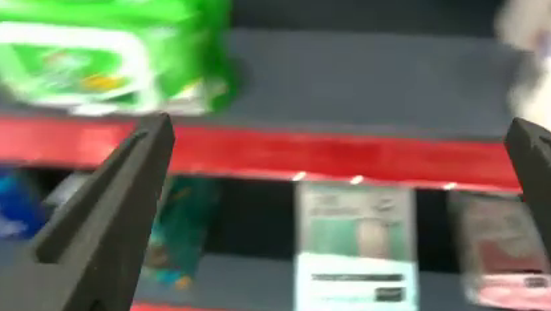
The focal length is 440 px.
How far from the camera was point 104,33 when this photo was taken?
0.985ft

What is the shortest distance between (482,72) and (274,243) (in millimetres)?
437

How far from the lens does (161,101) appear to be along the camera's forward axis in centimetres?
34.0

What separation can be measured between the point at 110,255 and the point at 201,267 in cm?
62.0

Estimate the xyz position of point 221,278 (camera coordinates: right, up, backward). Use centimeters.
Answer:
(-8.0, -18.5, -67.6)

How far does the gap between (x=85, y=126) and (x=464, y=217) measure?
0.562 metres

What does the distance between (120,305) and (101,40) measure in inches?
9.78

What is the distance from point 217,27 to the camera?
1.046ft

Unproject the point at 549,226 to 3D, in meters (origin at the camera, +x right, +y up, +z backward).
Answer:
(0.068, -0.018, -0.104)

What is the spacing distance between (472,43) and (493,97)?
79mm

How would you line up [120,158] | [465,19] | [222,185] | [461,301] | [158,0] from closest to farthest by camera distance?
[120,158] → [158,0] → [465,19] → [461,301] → [222,185]

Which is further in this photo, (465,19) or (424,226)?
(424,226)

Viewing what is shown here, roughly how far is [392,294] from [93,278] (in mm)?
587

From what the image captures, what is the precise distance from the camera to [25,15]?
0.304m

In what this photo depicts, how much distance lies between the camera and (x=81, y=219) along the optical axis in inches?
3.74

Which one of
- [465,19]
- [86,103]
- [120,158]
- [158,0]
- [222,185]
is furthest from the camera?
[222,185]

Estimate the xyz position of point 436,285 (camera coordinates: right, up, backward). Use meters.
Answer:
(0.246, -0.197, -0.652)

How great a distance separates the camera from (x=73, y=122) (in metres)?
0.366

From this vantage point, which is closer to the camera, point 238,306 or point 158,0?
point 158,0

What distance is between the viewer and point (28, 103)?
374mm

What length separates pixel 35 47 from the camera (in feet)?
1.042

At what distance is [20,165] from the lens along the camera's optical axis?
0.677 metres

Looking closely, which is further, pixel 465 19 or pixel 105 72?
pixel 465 19
